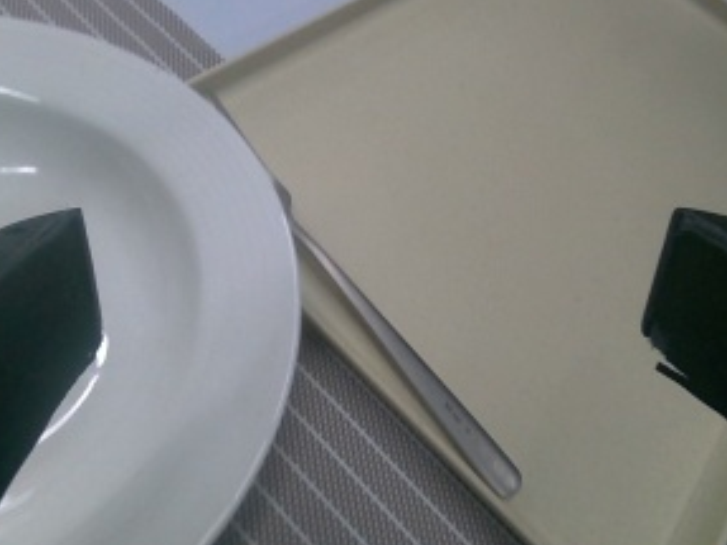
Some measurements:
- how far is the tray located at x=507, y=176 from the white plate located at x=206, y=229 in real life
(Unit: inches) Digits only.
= 6
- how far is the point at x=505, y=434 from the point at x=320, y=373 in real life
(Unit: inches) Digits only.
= 3
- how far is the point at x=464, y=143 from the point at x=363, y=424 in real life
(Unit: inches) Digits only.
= 6
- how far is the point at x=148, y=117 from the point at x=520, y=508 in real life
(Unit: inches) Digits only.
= 7
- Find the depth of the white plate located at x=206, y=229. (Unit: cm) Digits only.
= 18
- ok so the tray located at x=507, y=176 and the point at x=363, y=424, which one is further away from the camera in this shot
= tray located at x=507, y=176
